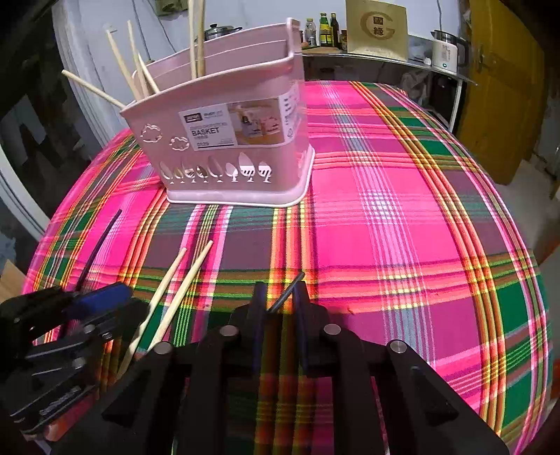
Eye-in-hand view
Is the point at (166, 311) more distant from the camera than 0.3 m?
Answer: no
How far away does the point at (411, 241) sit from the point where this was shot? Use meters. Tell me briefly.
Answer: Roughly 0.133 m from the viewpoint.
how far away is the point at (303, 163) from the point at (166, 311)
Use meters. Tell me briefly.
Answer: Estimated: 0.161 m.
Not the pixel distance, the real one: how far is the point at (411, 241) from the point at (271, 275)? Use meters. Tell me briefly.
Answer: Roughly 0.102 m.
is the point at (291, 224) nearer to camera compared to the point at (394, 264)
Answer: no
